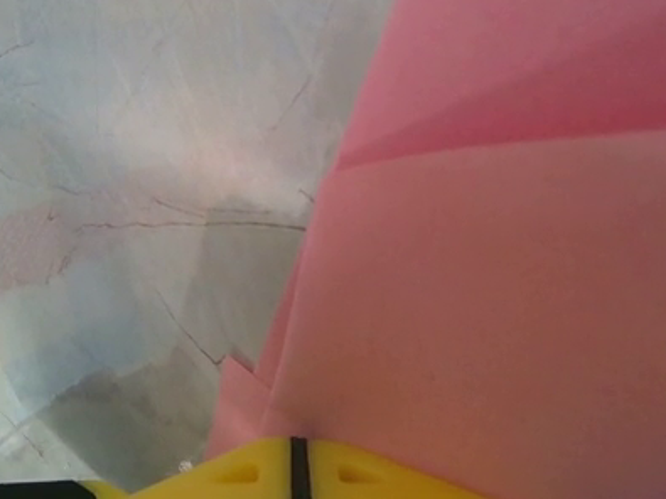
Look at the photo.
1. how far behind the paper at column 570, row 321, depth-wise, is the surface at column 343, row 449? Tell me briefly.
2.5 cm farther.
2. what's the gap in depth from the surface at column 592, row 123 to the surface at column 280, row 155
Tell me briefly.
Approximately 2.5 cm.
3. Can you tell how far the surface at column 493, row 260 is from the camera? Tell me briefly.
Looks like 6.3 cm.
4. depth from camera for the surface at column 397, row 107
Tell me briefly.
Estimated at 6.5 cm.
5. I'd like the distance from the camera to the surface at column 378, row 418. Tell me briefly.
The depth is 8.1 cm.
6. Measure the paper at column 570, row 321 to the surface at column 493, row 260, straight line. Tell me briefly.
Roughly 0.9 cm in a straight line.
